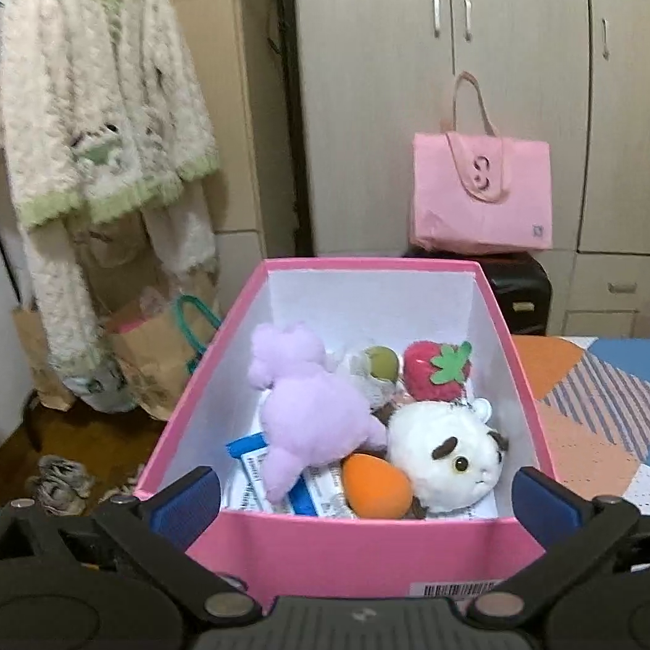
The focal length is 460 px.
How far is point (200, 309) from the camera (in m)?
1.145
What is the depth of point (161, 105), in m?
0.883
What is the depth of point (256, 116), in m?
1.089
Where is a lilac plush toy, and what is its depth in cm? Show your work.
Location: (316, 418)
Endpoints: (256, 327), (327, 464)
Apparent size = √((327 - 256)² + (464 - 327)²) = 154 px
True size ≈ 10.2 cm
Depth = focal length · true size / apparent size = 460 · 10.2 / 154 = 30.5 cm
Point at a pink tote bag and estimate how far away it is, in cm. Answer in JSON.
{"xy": [480, 190], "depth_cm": 95.1}
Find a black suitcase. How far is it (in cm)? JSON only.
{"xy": [521, 287], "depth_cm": 96.1}
